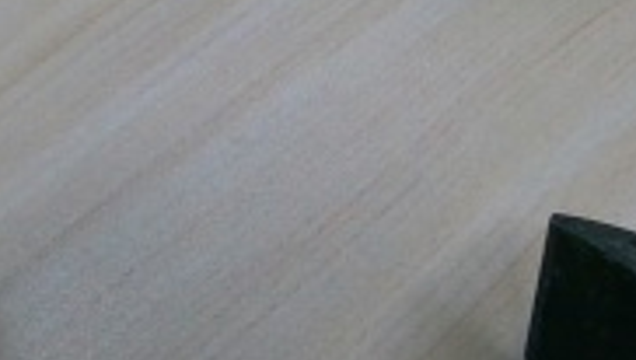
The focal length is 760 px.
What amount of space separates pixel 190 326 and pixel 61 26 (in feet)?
0.193

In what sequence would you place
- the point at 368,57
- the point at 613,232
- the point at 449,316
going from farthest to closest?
the point at 368,57, the point at 449,316, the point at 613,232

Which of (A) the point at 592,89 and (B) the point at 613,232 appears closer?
(B) the point at 613,232

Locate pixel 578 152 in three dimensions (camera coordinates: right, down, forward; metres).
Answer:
(0.040, -0.004, 0.131)

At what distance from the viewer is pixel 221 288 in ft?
0.352

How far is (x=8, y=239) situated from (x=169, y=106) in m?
0.034

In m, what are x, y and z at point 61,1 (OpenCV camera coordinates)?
(-0.045, -0.032, 0.129)

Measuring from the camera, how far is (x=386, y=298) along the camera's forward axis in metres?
0.111

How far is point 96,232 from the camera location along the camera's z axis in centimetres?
10.8

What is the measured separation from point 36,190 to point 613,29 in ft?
0.341

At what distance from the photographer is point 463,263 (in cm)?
11.7

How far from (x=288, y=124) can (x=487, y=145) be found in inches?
1.25

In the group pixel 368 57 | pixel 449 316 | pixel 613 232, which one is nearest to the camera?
pixel 613 232

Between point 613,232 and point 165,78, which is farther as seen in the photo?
point 165,78

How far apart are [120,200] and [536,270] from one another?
0.062 meters

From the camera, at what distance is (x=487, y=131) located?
0.130 metres

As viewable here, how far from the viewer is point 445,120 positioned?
5.10 inches

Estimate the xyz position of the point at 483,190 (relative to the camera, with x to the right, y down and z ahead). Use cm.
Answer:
(2.5, 0.2, 12.4)

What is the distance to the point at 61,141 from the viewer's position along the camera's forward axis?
115mm

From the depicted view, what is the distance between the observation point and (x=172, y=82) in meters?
0.124

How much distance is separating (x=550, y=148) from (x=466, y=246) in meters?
0.024

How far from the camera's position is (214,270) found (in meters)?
0.109

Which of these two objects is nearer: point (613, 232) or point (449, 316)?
point (613, 232)
